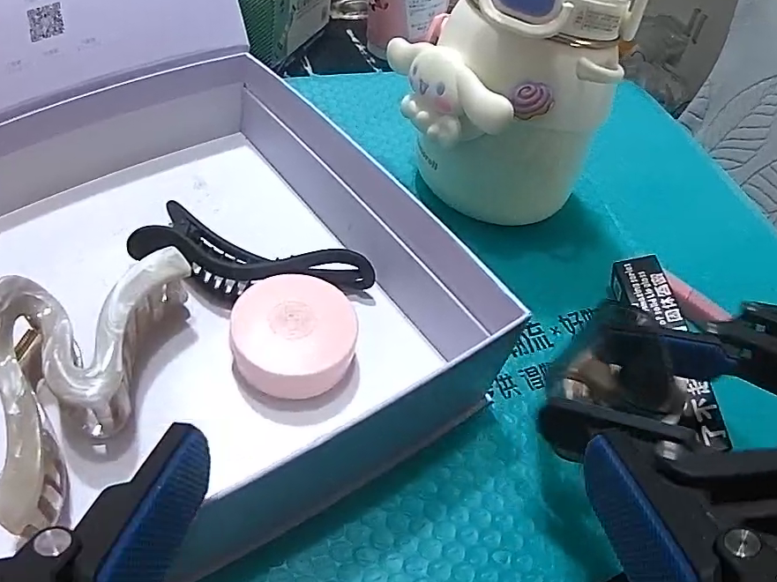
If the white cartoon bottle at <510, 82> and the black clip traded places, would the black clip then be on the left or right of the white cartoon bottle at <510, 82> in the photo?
Right
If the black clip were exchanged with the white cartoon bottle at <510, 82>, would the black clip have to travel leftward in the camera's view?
No
